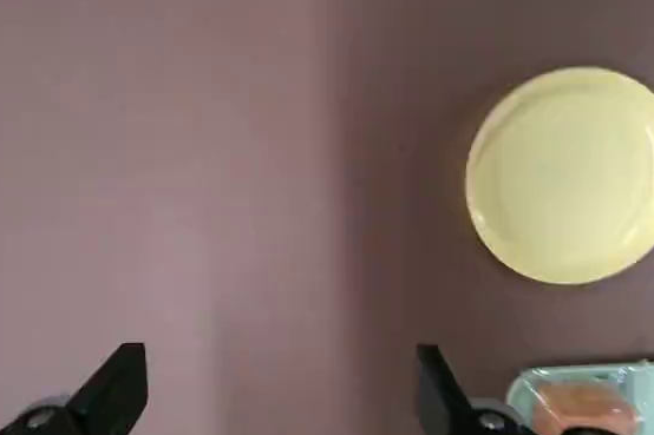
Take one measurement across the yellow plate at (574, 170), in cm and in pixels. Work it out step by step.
Real size ≈ 18.8 cm
Edge pixels: (574, 68), (574, 283)
Size in the image = 283 − 68 = 215 px
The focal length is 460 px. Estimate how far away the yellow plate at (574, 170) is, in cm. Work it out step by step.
Distance = focal length × real size ÷ size in the image = 460 × 18.8 ÷ 215 = 40.2 cm
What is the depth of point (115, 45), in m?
0.405
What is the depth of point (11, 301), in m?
0.442
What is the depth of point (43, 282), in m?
0.438
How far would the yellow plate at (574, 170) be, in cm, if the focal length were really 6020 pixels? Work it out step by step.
Distance = focal length × real size ÷ size in the image = 6020 × 18.8 ÷ 215 = 526.4 cm
